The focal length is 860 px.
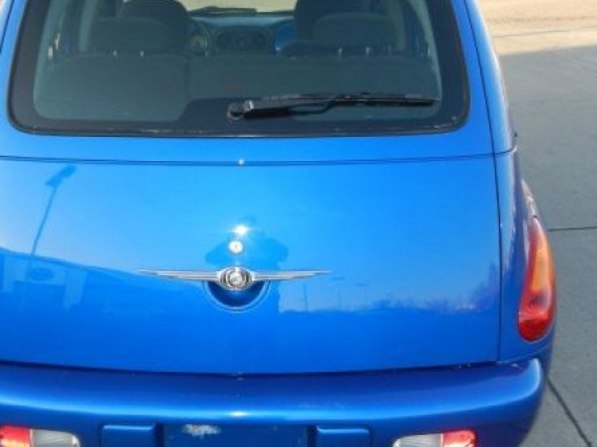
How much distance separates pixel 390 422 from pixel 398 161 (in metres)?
0.66

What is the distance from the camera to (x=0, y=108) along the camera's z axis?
2.31m

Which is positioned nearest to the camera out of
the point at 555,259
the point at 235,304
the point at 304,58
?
the point at 235,304

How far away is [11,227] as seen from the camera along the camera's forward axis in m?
2.14

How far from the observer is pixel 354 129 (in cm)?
229

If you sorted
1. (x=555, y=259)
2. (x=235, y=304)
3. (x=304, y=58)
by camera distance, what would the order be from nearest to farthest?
(x=235, y=304)
(x=304, y=58)
(x=555, y=259)

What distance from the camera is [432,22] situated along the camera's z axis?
259cm

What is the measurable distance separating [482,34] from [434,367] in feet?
3.25

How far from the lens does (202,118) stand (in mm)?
2301

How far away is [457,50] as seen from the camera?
97.9 inches

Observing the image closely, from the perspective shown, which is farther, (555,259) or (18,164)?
(555,259)

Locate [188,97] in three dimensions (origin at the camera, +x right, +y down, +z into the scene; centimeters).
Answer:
(-30, -35, 237)

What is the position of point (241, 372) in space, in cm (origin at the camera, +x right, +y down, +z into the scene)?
(-15, 38, 217)

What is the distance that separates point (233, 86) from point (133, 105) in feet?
0.94

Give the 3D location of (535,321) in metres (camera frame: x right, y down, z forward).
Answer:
(0.62, 0.26, 2.31)

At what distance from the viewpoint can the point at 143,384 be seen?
2.16 meters

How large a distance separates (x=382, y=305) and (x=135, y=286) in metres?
0.62

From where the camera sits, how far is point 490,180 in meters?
2.29

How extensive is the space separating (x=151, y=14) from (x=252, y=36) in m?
0.83

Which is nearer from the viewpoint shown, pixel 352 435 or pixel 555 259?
pixel 352 435

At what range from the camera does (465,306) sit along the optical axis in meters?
2.21

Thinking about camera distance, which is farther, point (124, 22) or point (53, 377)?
point (124, 22)

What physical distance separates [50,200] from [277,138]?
0.61 m
